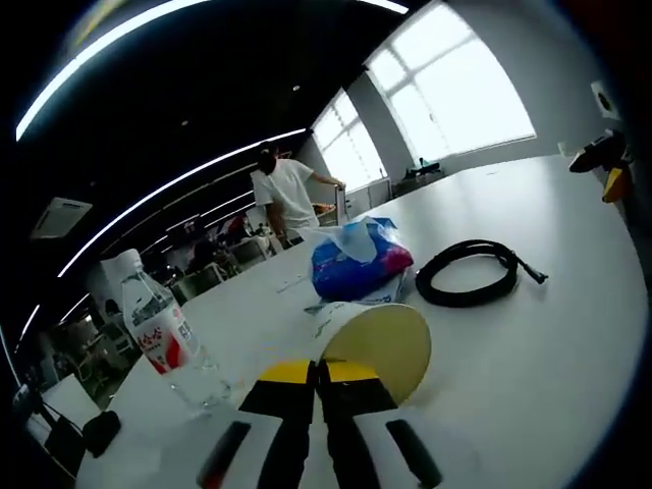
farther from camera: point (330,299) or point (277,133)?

point (277,133)

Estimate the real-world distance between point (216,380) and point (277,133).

516.1 cm

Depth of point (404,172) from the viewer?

291.0 cm

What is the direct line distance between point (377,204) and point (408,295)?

252.2 cm

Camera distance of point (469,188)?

64.4 cm

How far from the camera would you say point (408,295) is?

24.0 cm

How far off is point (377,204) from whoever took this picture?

258.4 cm

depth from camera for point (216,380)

17.1 cm

